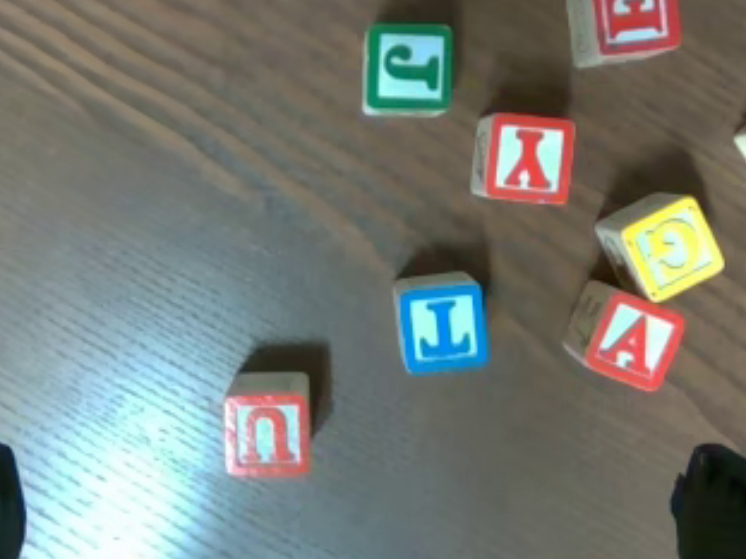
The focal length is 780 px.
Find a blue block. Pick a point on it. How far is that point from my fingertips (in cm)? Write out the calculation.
Where the fingertips would meet: pixel (336, 490), depth ≈ 9.5 cm
Blue block: pixel (442, 317), depth ≈ 28.1 cm
Ahead = object depth - fingertip depth = 28.1 - 9.5 = 18.6 cm
Right of the fingertips ≈ 3.6 cm
Down from the fingertips ≈ 0.4 cm
Distance = √(ahead² + right² + down²) = √(18.6² + 3.6² + 0.4²) = 18.9 cm
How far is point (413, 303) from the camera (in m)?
0.28
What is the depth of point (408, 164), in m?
0.31
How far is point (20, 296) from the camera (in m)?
0.31
